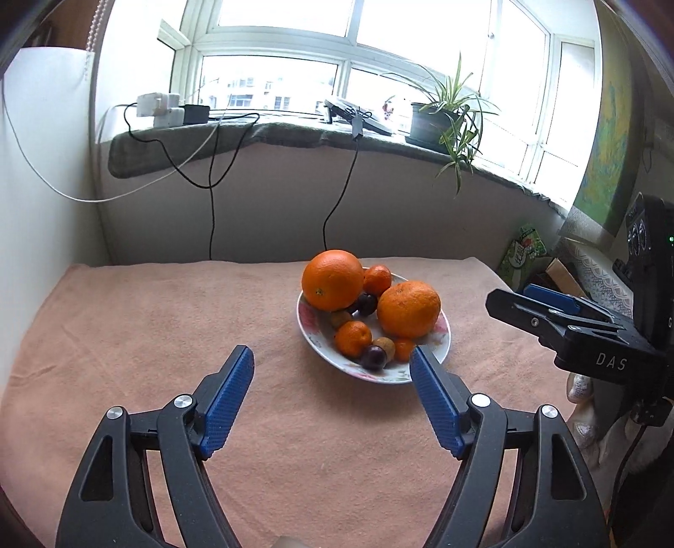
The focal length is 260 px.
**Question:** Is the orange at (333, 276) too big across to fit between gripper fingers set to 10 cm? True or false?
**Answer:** false

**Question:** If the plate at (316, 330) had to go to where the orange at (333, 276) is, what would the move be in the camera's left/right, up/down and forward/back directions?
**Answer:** right by 1.7 cm / up by 5.6 cm / back by 1.1 cm

